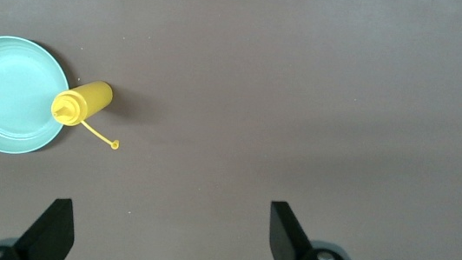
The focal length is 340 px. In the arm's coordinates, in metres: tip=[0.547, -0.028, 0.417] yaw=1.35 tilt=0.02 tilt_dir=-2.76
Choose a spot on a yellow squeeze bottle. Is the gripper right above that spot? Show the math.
Yellow squeeze bottle: pixel (77, 103)
Spot straight below the gripper: (191, 96)
Gap right in the image ≈ -0.144 m
Gap up in the image ≈ 0.011 m (measured in the arm's xy plane; from this camera angle, the point appears below the landing spot)
Image right, in the arm's axes = (cos(yaw), sin(yaw)) = (cos(1.35), sin(1.35)) = (0.219, 0.976)
Image up, in the arm's axes = (-sin(yaw), cos(yaw)) = (-0.976, 0.219)
Move = gap right × image right + gap up × image up = -0.144 × (0.219, 0.976) + 0.011 × (-0.976, 0.219) = (-0.042, -0.138) m
New position = tip + move = (0.547, -0.028) + (-0.042, -0.138) = (0.505, -0.166) m
Distance to move = √((-0.042)² + (-0.138)²) = 0.144 m
Lined up (within 0.02 m)? 0.144 ≥ 0.02, so no
